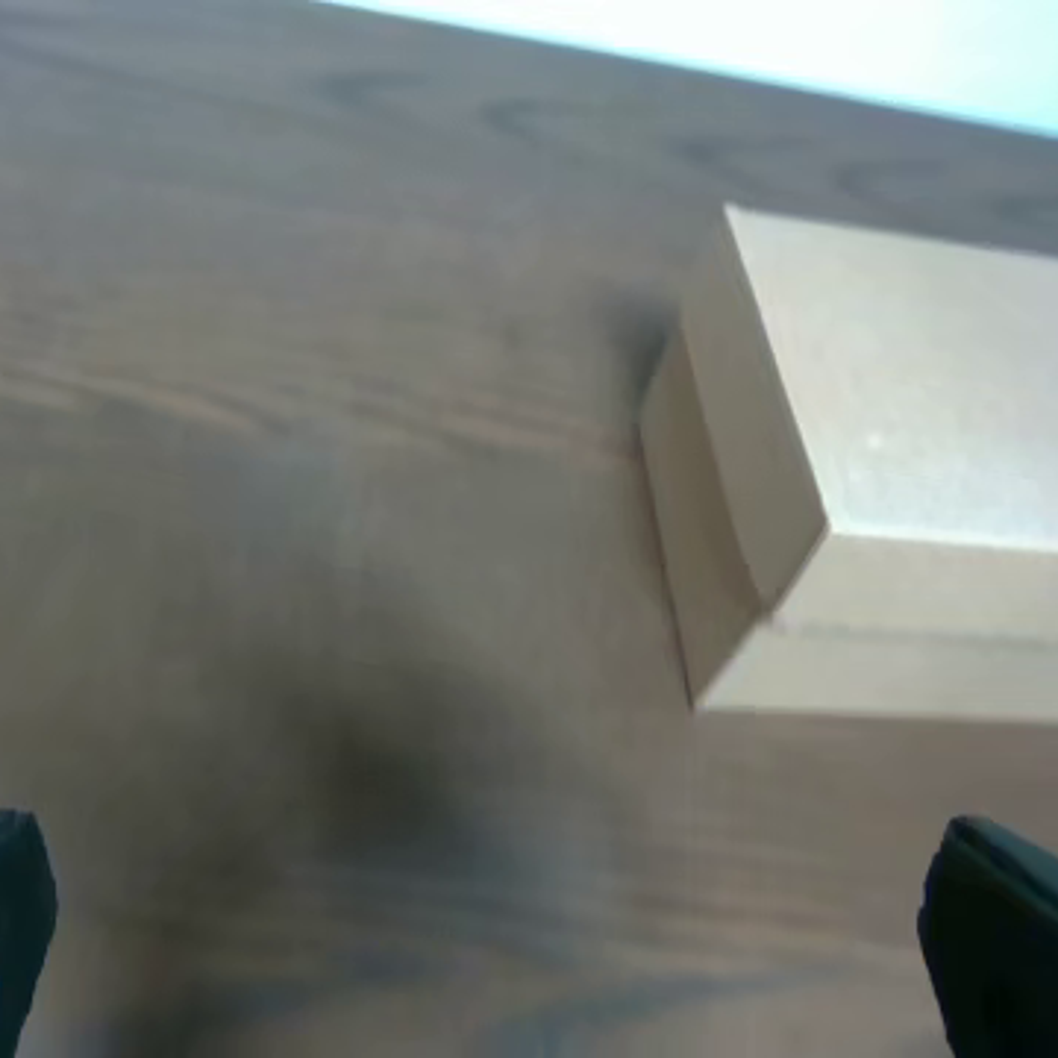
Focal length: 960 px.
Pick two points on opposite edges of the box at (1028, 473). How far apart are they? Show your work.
Actual size ~ 16.0 cm
Edge pixels: (1019, 719), (1037, 255)
Apparent size = sqrt((1037 - 1019)**2 + (719 - 255)**2) = 464 px
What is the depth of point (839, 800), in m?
0.301
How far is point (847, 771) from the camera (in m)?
0.307
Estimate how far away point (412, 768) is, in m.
0.281
